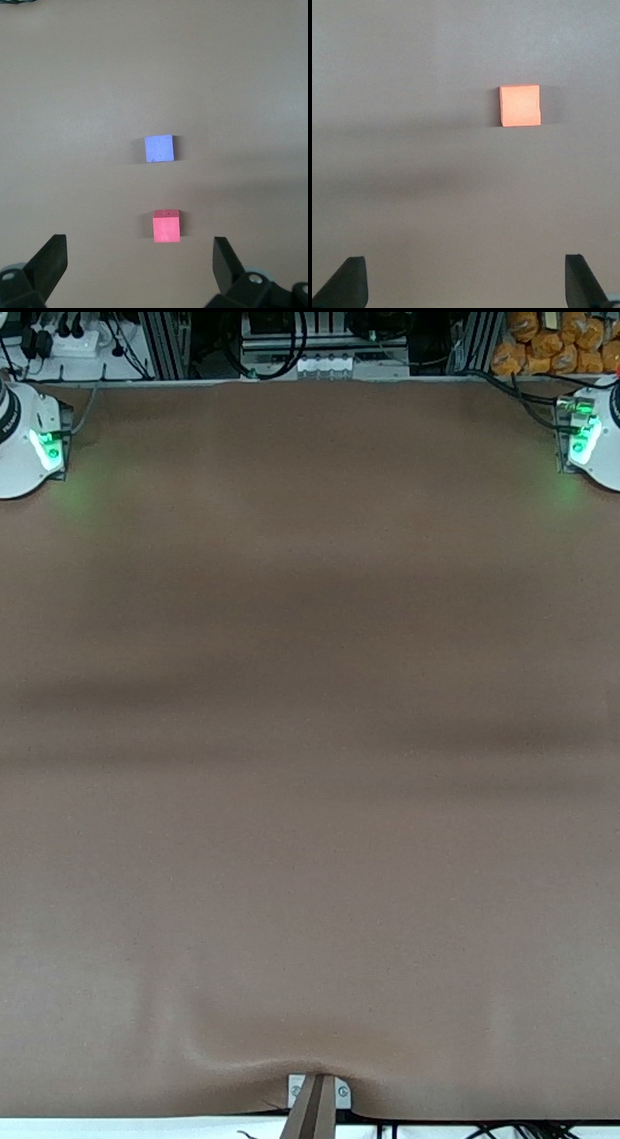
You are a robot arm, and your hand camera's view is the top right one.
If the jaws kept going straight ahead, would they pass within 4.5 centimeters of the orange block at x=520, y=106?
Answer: Nope
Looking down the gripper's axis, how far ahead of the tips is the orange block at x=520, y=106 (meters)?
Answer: About 0.400 meters
